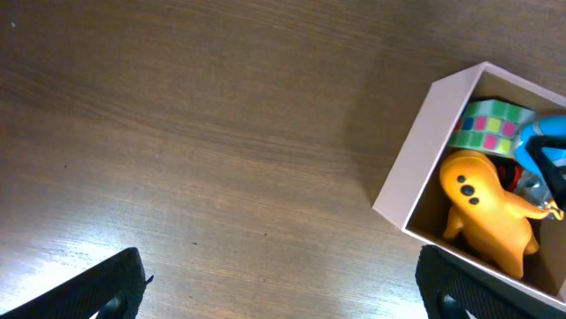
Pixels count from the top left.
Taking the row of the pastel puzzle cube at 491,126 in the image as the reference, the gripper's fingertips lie below it.
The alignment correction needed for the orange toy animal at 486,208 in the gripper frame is 228 millimeters to the right and 118 millimeters down.
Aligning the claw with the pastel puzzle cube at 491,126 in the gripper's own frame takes 236 millimeters to the right and 36 millimeters down.
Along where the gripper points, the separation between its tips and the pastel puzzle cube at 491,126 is 240 millimeters.
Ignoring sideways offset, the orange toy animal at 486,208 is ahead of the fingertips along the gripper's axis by 195 millimeters.
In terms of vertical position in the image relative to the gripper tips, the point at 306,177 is further up.
